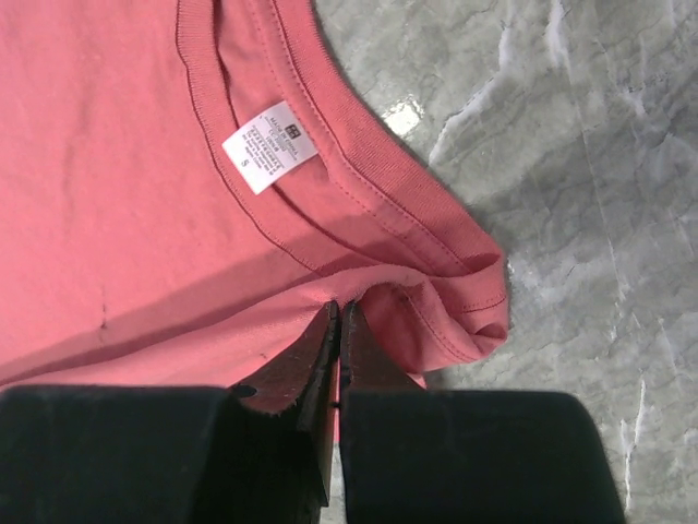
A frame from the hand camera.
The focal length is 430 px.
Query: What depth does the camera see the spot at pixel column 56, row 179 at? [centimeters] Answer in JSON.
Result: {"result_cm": 26.1}
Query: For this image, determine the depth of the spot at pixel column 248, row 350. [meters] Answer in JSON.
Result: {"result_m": 0.236}
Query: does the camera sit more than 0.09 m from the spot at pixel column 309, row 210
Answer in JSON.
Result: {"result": true}
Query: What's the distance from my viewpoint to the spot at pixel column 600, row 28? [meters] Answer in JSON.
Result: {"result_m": 0.131}
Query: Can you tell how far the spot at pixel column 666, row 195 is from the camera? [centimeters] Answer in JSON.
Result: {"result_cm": 14.1}
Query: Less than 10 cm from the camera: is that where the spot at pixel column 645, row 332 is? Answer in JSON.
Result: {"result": false}
